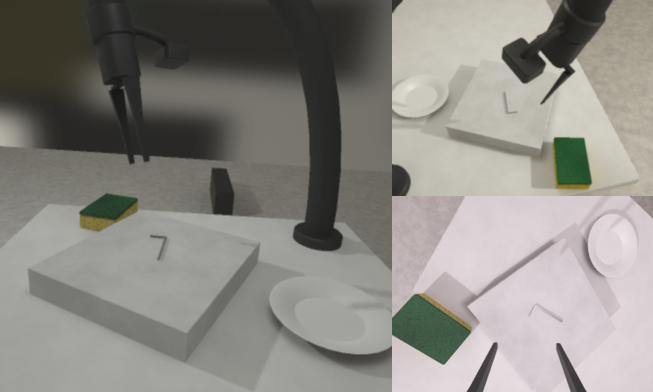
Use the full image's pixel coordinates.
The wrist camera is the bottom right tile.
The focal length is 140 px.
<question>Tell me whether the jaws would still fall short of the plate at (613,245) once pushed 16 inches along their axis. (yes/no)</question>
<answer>no</answer>
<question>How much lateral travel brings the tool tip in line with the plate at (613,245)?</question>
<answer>right by 223 millimetres</answer>
